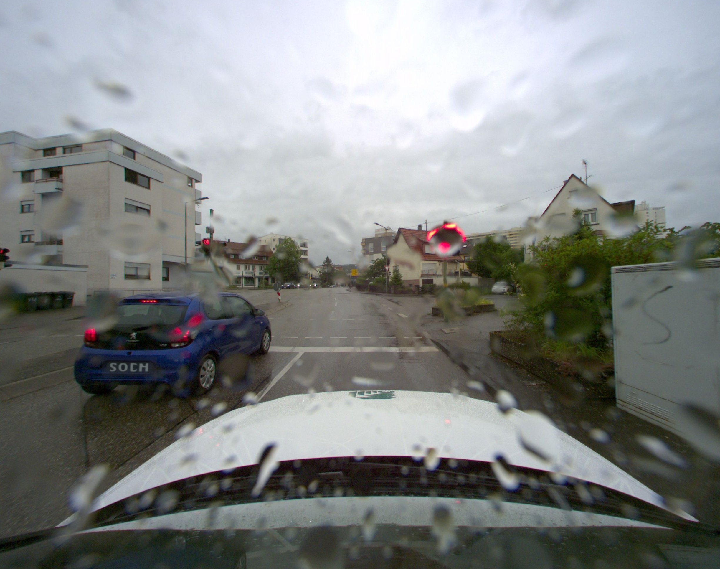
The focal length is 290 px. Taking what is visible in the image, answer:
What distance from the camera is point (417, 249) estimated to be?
38.2 m

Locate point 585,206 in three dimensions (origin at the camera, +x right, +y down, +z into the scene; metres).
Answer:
(20.06, -6.86, 24.75)

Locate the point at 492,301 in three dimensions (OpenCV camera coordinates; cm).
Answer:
(587, 75, 1247)

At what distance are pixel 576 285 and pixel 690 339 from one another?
5.41ft

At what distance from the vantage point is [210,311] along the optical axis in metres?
4.03

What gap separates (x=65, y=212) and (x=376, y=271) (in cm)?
3615

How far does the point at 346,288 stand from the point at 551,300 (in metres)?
63.6

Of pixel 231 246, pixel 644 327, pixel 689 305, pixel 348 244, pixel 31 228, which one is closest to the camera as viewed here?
pixel 689 305

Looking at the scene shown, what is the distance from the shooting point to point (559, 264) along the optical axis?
368 cm

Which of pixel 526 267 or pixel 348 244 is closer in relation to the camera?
pixel 526 267

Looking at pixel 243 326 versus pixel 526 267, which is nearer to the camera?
pixel 526 267

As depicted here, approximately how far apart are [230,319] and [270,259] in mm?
76339

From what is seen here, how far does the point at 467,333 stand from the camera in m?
7.50

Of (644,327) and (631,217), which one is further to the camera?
(631,217)

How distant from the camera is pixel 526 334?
15.1 feet

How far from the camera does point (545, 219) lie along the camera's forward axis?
2686cm

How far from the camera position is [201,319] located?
408cm

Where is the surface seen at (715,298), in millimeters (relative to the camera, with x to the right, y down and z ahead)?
(2732, 105, 2113)

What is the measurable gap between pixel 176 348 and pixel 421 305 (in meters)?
15.7

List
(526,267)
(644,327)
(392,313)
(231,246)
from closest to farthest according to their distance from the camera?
(644,327) < (526,267) < (392,313) < (231,246)

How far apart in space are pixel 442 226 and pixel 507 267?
16.7 feet

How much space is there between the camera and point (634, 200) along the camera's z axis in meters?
23.0

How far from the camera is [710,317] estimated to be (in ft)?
7.02
